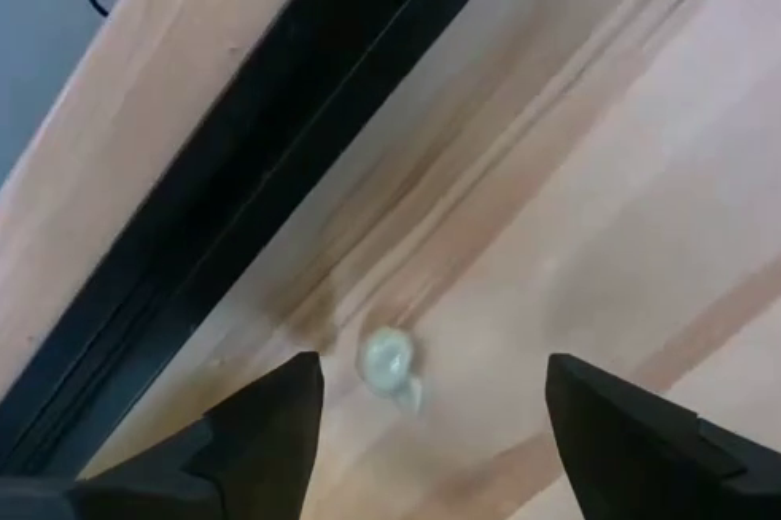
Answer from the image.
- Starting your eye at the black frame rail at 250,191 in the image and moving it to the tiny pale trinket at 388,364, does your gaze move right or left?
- Right.
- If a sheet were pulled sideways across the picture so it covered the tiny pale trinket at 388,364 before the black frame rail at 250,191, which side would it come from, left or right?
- Right.
